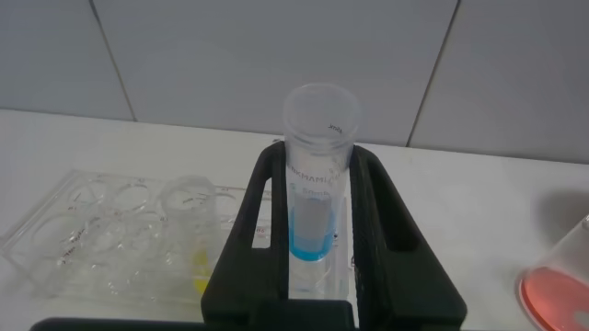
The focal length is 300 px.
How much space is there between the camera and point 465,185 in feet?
1.192

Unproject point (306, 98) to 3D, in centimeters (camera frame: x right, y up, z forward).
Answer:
(0.6, 2.9, 12.5)

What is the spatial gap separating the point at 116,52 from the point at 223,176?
20.9 centimetres

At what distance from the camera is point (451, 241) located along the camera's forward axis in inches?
11.85

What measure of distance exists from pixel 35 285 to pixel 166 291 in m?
0.119

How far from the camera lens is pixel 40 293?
0.834 ft

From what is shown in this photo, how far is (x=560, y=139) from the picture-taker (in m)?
0.383

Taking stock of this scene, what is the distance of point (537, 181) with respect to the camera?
0.371 metres

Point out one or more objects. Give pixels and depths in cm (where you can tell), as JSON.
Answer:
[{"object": "blue tube", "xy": [316, 175], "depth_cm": 12.1}, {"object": "clear plastic tube rack", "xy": [101, 239]}, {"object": "beaker", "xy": [560, 285]}]

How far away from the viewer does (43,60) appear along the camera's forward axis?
39.4cm

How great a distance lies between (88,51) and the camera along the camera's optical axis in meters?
0.378

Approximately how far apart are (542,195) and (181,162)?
0.446 meters

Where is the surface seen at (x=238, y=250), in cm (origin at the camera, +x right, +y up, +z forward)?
(-1.4, -2.2, 8.1)

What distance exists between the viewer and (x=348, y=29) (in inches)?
12.87

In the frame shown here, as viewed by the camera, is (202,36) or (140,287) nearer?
(140,287)

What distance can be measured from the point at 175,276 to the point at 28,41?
1.201 ft

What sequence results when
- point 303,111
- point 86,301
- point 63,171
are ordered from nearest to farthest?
1. point 303,111
2. point 86,301
3. point 63,171

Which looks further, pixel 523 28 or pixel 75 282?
pixel 523 28
